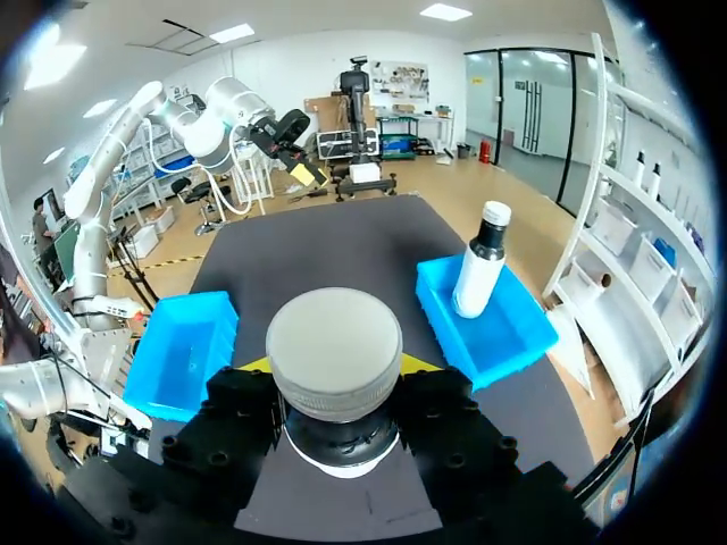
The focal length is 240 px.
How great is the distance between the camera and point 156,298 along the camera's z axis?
3.850 feet

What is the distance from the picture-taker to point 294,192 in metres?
2.858

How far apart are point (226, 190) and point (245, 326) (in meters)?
2.761

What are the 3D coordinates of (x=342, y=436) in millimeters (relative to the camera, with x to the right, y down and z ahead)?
(-3, 66, 76)

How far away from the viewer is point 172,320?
381 millimetres

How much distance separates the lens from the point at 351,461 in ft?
0.262

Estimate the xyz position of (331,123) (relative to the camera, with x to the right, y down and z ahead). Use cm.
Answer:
(-30.8, -232.2, 341.1)

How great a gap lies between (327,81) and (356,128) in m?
2.001

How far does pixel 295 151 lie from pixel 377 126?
3596 mm

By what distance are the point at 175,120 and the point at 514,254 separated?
2.271m

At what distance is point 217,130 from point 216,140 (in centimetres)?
2.5

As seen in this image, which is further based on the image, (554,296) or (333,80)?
(333,80)

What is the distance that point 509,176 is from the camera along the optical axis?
121.48 inches

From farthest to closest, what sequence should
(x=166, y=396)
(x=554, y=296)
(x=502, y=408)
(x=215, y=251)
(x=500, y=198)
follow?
1. (x=500, y=198)
2. (x=554, y=296)
3. (x=215, y=251)
4. (x=166, y=396)
5. (x=502, y=408)

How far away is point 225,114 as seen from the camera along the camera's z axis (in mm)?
398

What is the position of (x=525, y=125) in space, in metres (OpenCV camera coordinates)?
(2.687, -2.158, 2.468)

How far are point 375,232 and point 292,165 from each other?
0.296 meters

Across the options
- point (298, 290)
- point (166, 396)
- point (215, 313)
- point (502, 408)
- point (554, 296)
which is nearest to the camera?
point (502, 408)

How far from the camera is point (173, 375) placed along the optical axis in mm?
306

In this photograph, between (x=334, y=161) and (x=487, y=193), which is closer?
(x=487, y=193)

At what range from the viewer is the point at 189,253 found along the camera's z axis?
6.665 feet

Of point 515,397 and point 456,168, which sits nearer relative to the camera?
point 515,397

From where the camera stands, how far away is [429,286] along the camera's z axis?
360 millimetres
